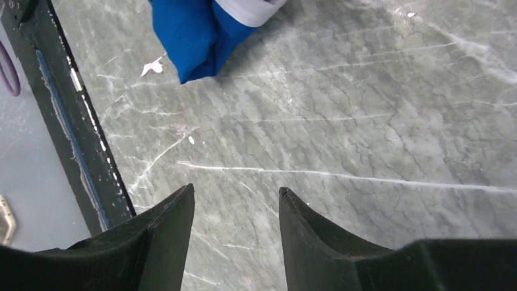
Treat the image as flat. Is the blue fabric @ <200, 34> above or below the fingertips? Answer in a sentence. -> In the image, the blue fabric @ <200, 34> is above the fingertips.
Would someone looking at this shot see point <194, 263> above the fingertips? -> No.
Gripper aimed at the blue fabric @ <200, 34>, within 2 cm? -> no
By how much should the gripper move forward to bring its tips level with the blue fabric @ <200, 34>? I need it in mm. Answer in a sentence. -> In the gripper's forward direction, the gap from the tips to the blue fabric @ <200, 34> measures 111 mm.
